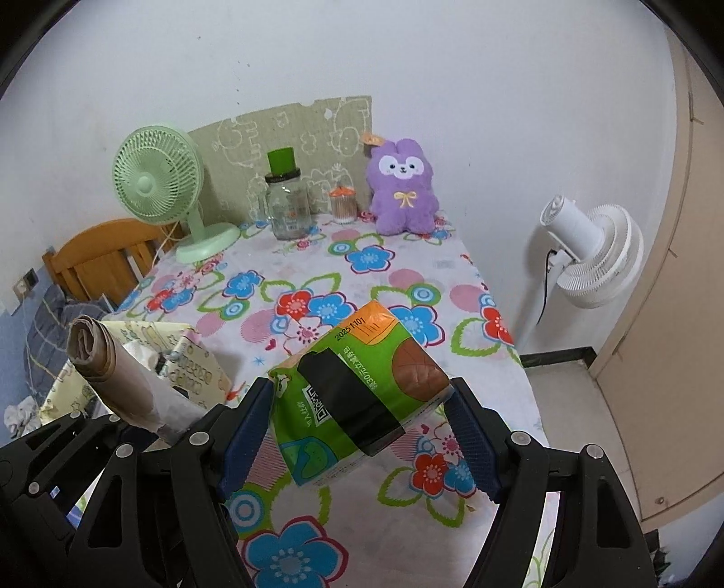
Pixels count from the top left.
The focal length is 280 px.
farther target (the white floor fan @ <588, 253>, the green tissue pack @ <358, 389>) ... the white floor fan
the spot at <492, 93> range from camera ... 43.5 cm
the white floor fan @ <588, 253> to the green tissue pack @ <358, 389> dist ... 66.9 cm
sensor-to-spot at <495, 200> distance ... 61.2 cm
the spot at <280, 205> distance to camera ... 49.4 cm
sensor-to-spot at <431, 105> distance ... 47.6 cm
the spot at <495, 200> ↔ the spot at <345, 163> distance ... 38.5 cm
